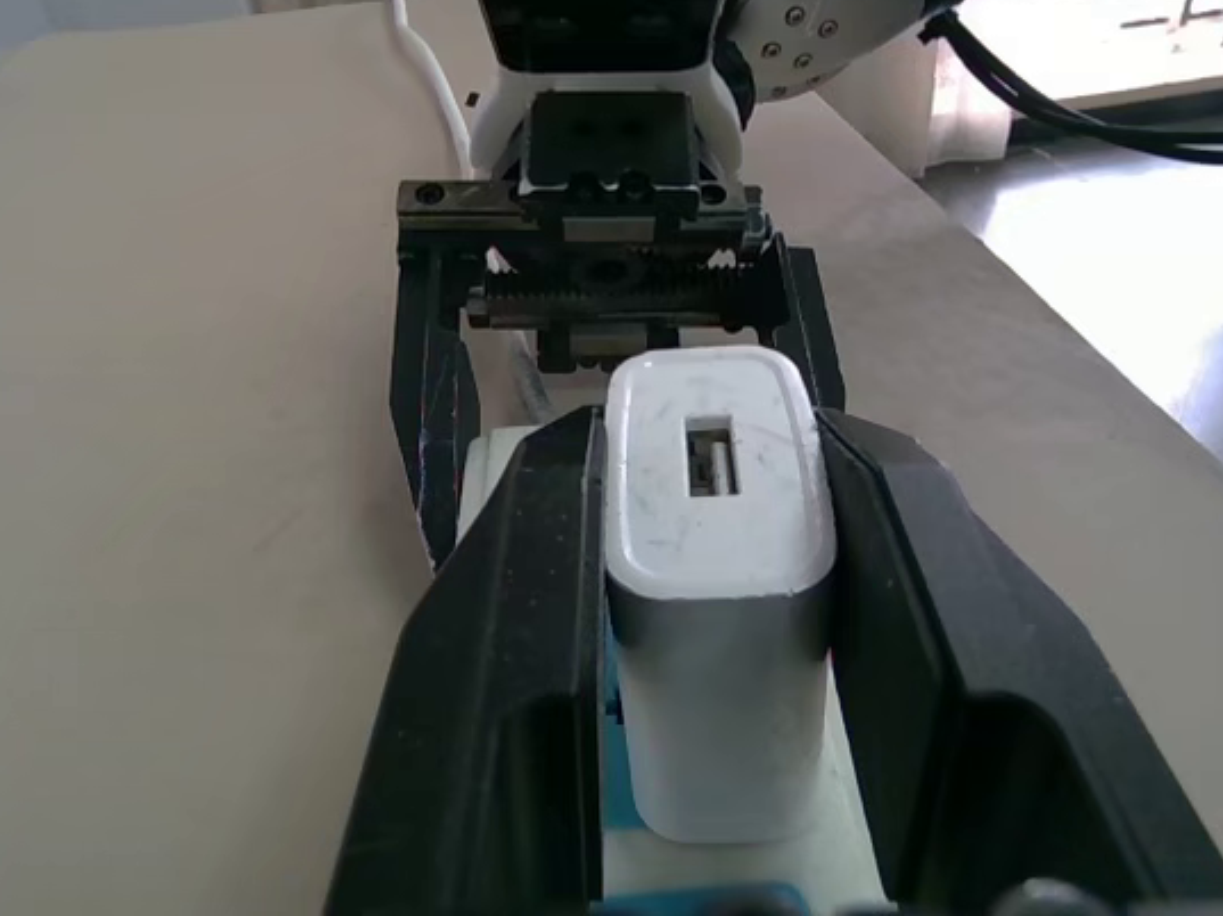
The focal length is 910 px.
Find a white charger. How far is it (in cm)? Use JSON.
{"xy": [718, 620], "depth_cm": 8.4}
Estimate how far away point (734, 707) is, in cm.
9.4
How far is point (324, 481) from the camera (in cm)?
22.8
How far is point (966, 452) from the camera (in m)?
0.208
